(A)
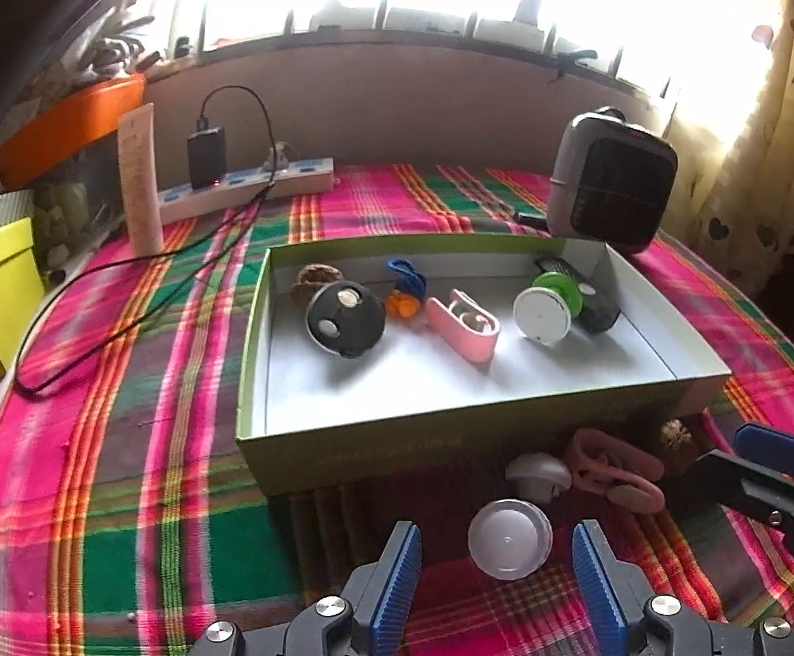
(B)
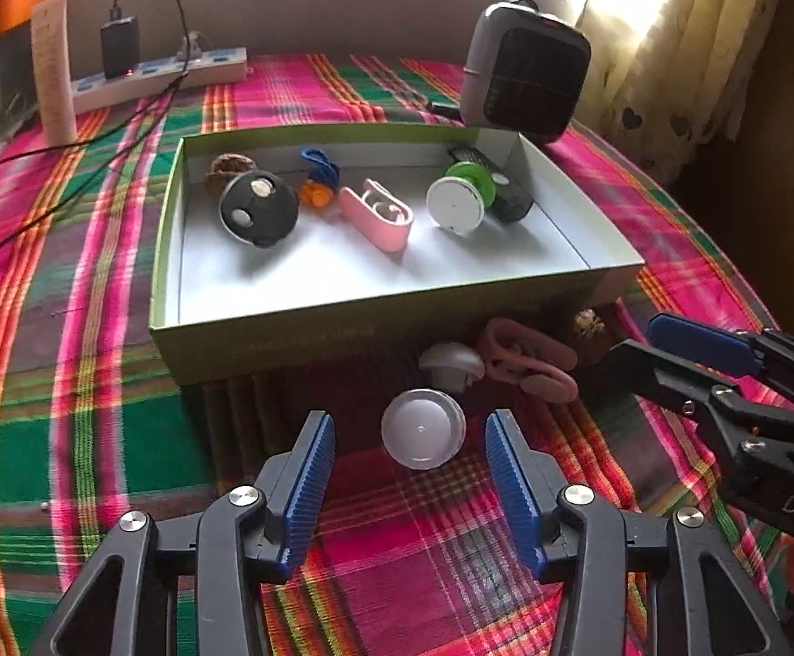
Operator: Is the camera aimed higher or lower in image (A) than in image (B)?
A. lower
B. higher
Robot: B
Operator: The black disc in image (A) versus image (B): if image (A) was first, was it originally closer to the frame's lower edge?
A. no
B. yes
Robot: B
